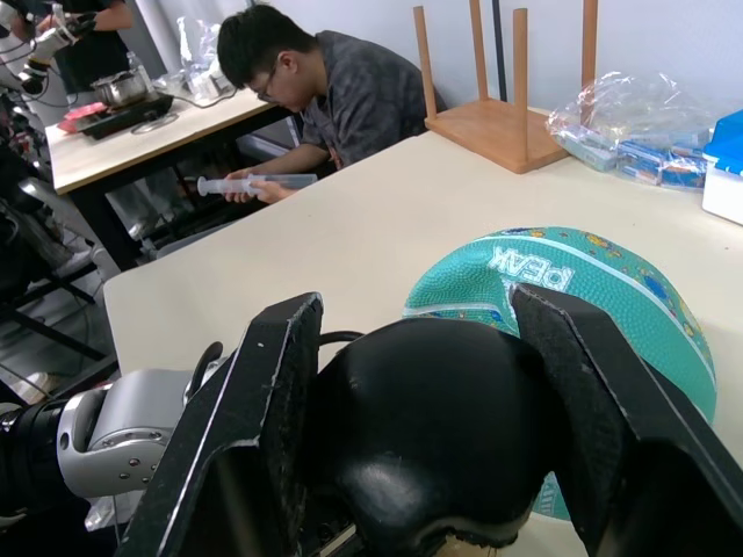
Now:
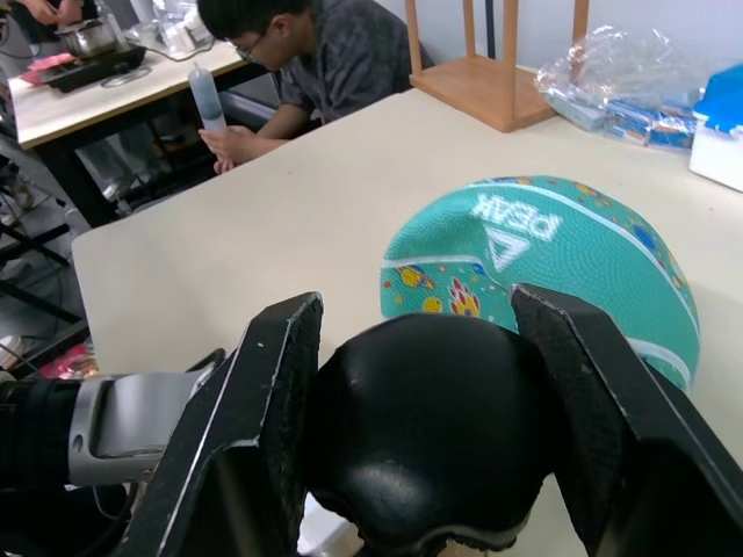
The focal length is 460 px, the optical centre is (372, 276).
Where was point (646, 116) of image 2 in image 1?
[657, 157]
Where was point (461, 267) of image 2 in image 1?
[480, 314]
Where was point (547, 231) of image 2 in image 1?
[560, 283]
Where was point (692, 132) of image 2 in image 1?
[703, 172]
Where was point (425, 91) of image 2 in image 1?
[440, 133]
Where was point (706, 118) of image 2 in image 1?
[716, 160]
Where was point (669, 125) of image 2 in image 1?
[680, 166]
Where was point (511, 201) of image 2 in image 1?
[525, 254]
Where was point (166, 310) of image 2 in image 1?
[193, 351]
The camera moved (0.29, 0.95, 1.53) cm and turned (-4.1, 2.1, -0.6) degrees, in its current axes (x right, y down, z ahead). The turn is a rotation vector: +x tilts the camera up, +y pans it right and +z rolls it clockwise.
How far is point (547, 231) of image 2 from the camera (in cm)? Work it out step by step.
Match in image 1: (560, 283)
Lens distortion: small
With the camera's turn undone = (560, 283) rotated by (4.1, -2.1, 0.6) degrees = (541, 252)
Parallax in y = 252 - 231 = 21 px
Pixels from centre = 252 - 276 = -24 px
Depth = (focal length * move down - pixels from centre * move ahead) / parallax = (460 * 0.95 - (-24) * 1.53) / 21 = (437 - (-36.72)) / 21 = 473.72 / 21 = 22.6 cm
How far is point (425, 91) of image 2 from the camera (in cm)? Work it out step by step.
Match in image 1: (440, 133)
Lens distortion: small
With the camera's turn undone = (440, 133) rotated by (4.1, -2.1, 0.6) degrees = (426, 97)
Parallax in y = 97 - 91 = 6 px, too small to triangulate
Estimated depth ≈ 83.8 cm
